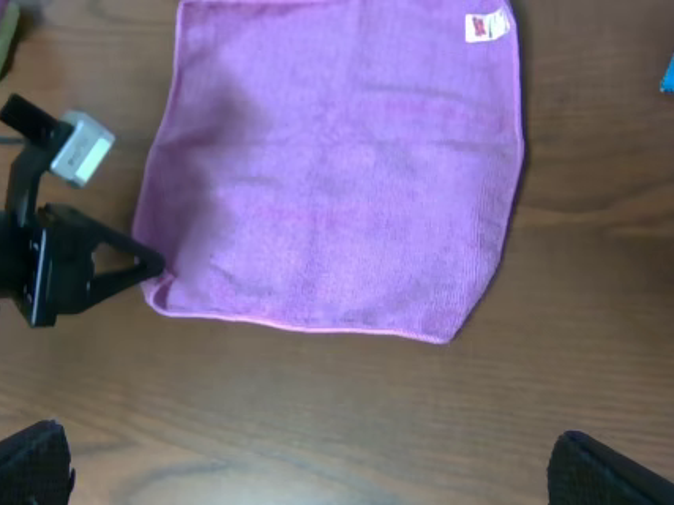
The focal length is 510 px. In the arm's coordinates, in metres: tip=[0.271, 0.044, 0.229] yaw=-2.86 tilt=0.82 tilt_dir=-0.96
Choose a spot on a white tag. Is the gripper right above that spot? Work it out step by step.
White tag: pixel (488, 26)
Going straight down, the gripper lands at: (438, 464)
Error right in the image ≈ 0.062 m
Error up in the image ≈ 0.307 m
Image right, in the arm's axes = (cos(yaw), sin(yaw)) = (cos(-2.86), sin(-2.86)) = (-0.961, -0.278)
Image up, in the arm's axes = (-sin(yaw), cos(yaw)) = (0.278, -0.961)
Move = error right × image right + error up × image up = 0.062 × (-0.961, -0.278) + 0.307 × (0.278, -0.961) = (0.026, -0.312) m
Target = tip + move = (0.271, 0.044) + (0.026, -0.312) = (0.297, -0.268) m
Length of the move = √(0.026² + (-0.312)²) = 0.313 m
Lined up (within 0.02 m)? 0.313 ≥ 0.02, so no
